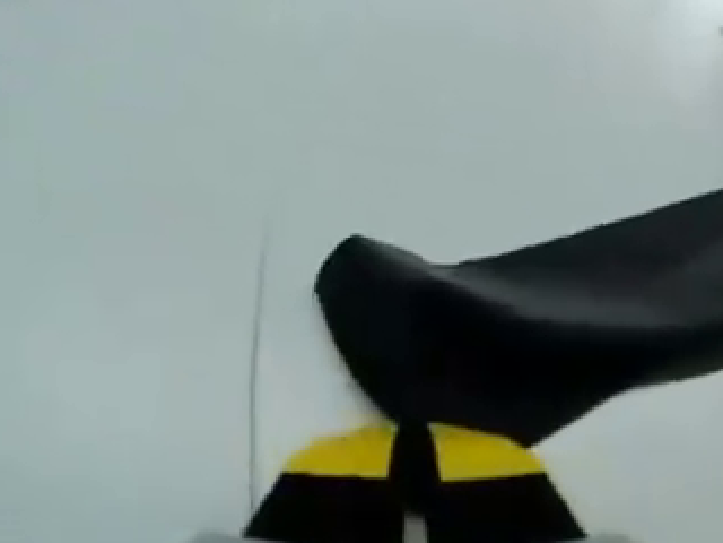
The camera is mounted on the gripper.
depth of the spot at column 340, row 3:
11.7 inches
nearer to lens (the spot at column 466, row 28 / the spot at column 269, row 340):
the spot at column 269, row 340
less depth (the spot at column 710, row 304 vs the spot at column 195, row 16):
the spot at column 710, row 304
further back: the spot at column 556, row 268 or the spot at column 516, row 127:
the spot at column 516, row 127
